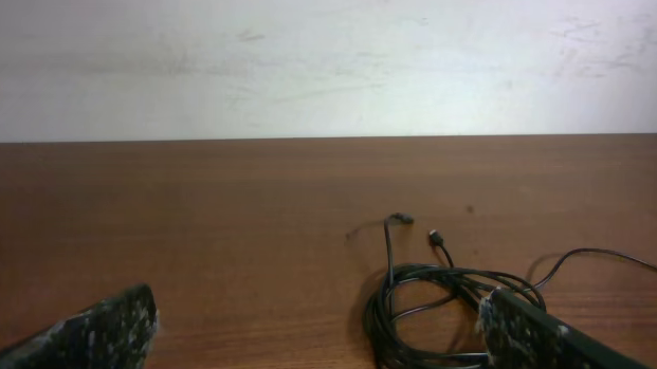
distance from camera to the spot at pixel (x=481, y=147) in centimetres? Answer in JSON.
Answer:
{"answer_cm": 61.2}
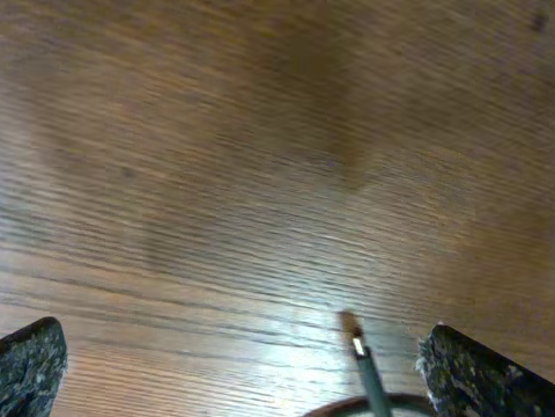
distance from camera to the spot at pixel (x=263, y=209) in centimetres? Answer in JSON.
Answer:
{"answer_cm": 11.7}
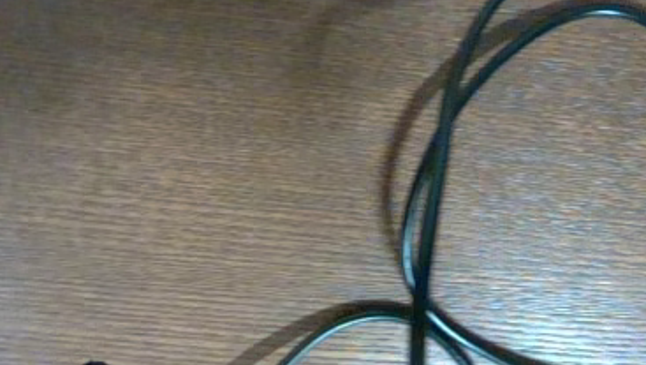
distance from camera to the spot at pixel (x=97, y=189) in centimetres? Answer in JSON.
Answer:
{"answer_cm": 16.1}
